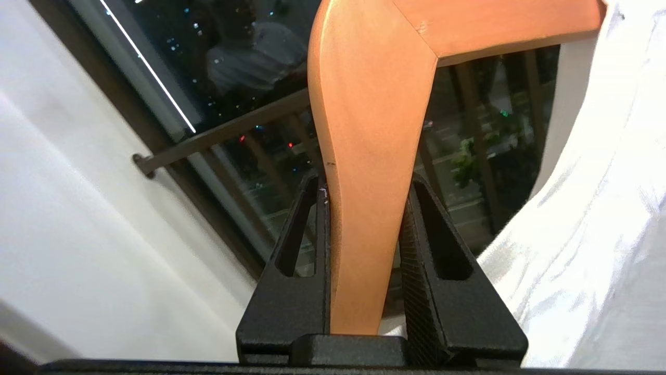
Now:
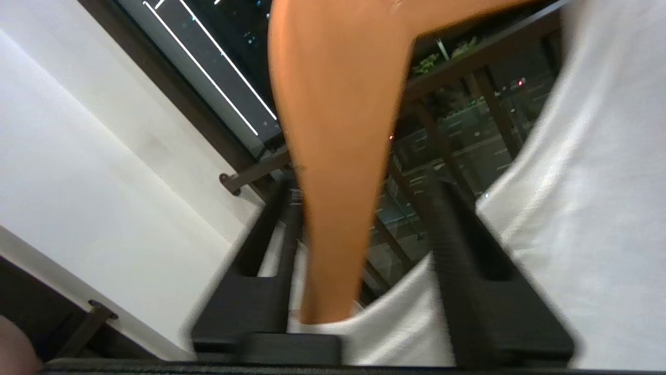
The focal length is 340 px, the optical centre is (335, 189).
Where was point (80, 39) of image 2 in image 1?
out of view
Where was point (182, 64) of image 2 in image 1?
[99, 29]
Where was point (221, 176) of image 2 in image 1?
[135, 156]
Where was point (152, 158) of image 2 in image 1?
[51, 125]
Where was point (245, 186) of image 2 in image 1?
[160, 169]
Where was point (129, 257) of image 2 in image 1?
[8, 233]
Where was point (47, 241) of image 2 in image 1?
out of view
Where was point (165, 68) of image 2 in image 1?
[77, 29]
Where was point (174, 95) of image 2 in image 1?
[85, 60]
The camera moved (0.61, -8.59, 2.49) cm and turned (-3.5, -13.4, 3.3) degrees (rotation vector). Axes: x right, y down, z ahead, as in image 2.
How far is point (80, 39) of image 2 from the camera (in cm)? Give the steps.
Match in image 1: out of view, so can't triangulate
Depth ≈ 78.7 cm
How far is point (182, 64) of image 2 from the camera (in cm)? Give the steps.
Match in image 1: (99, 29)
Lens distortion: small
Corrected for the turn = (99, 29) rotated by (3.5, 13.4, -3.3) degrees = (189, 35)
Parallax in y = 35 - 64 = -29 px
Pixels from centre = 35 - 189 = -154 px
Depth = (focal length * move down - pixels from centre * move ahead) / parallax = (340 * (-8.59) - (-154) * 2.49) / (-29) = (-2920.6 - (-383.46)) / (-29) = -2537.14 / (-29) = 87.5 cm
